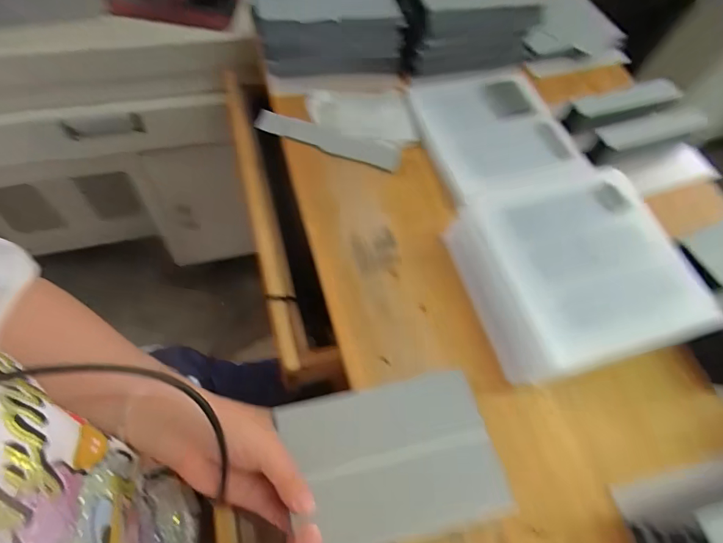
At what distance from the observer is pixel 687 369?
40.5cm

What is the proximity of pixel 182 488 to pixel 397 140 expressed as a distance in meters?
0.41

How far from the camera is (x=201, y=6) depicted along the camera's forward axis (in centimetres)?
62.9

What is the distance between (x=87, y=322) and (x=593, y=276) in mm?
414

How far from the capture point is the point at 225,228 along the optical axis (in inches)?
38.72

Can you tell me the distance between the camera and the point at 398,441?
1.044 ft

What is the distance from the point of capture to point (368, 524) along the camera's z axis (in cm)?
29.2

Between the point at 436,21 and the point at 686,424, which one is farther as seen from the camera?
the point at 436,21

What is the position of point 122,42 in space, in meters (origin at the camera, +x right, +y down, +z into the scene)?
(-0.337, -0.323, 0.585)

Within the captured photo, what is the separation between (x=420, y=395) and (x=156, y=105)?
0.58 metres

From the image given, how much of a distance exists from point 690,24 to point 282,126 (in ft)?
3.95

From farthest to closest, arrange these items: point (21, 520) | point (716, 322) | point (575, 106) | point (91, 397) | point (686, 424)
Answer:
1. point (575, 106)
2. point (686, 424)
3. point (716, 322)
4. point (91, 397)
5. point (21, 520)

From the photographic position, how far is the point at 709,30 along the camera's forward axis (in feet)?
3.51

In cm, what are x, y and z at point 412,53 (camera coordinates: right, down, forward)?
(6.0, -25.9, 50.3)

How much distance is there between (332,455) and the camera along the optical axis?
12.13 inches

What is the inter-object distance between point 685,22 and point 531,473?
4.297 ft

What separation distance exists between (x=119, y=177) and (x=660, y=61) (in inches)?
55.38

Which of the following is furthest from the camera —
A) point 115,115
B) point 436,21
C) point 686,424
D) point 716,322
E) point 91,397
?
point 115,115

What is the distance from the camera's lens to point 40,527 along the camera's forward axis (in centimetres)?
20.5

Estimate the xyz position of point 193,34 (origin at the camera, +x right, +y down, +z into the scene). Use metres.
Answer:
(-0.242, -0.340, 0.598)

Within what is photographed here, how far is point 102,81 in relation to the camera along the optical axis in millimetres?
591

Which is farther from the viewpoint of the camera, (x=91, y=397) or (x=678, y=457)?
(x=678, y=457)

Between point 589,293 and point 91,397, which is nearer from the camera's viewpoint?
point 91,397
